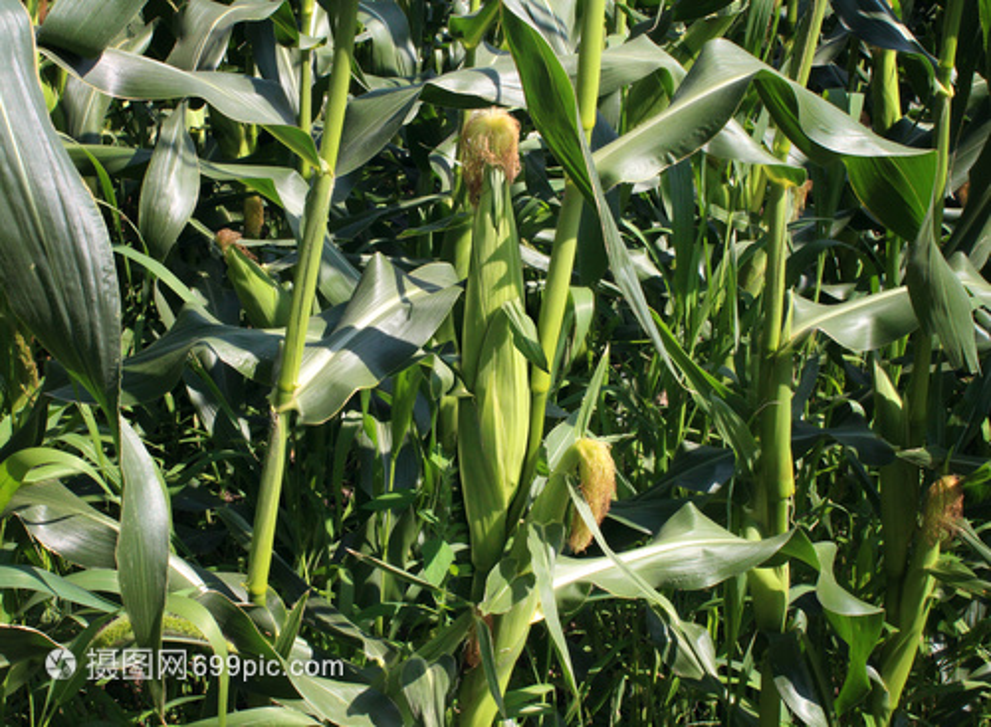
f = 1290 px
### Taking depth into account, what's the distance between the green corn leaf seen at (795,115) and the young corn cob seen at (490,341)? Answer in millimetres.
about 257 mm

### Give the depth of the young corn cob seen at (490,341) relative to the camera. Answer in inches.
about 34.1 in

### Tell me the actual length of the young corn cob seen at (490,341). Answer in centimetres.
about 31.7 cm

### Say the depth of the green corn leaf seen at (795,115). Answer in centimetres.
about 87.2 cm

